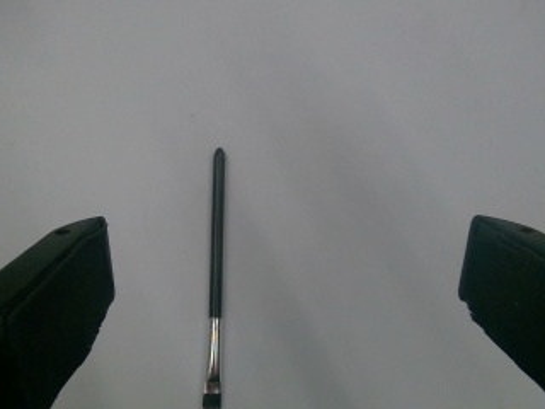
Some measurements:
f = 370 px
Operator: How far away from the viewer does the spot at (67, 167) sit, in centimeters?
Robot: The depth is 22.5 centimeters.
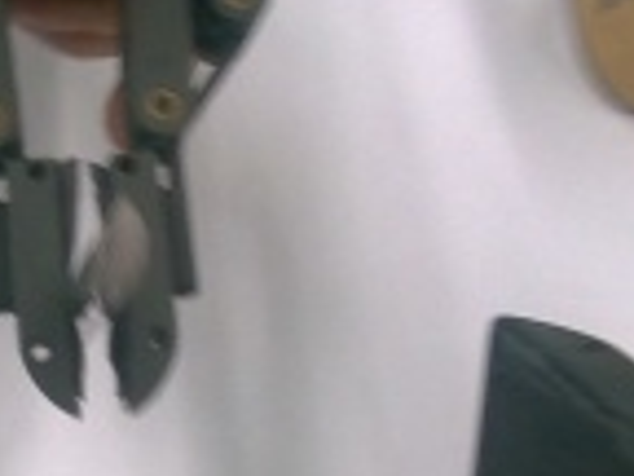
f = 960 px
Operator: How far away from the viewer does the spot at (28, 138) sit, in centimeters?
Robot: The depth is 30.6 centimeters.
